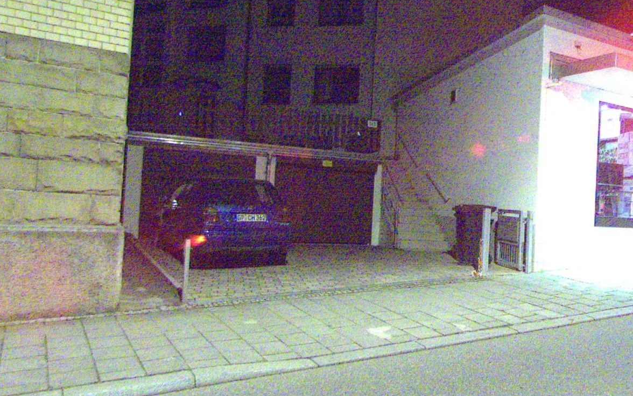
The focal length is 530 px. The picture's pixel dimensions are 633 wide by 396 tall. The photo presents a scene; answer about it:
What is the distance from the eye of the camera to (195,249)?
8124mm

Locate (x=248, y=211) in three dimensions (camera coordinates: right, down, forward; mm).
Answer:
(-1033, 198, 8311)

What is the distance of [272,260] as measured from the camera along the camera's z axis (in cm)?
889

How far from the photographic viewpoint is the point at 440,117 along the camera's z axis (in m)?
12.8

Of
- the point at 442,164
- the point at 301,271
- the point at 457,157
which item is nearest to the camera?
the point at 301,271

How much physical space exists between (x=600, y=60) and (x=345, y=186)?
7002mm

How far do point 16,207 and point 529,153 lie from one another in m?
7.40

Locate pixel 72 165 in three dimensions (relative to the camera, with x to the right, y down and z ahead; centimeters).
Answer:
(-247, -32, 564)

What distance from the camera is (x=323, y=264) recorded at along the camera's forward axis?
8.70 meters

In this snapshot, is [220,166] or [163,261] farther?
[220,166]

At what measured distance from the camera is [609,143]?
11583 mm

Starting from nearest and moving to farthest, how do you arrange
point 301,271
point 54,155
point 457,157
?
point 54,155
point 301,271
point 457,157

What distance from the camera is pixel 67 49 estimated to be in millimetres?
5611

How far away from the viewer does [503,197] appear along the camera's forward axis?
9634 mm

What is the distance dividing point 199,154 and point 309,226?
3106mm

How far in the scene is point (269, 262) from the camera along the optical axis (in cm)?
883

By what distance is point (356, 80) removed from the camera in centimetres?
1812

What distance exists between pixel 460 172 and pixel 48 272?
8469 mm

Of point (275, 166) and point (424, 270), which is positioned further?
point (275, 166)

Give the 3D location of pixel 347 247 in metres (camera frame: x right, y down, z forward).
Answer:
(0.68, 1.00, 11.28)

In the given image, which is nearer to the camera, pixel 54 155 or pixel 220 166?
pixel 54 155

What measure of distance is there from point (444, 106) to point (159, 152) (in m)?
6.73

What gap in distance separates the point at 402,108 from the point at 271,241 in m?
8.73
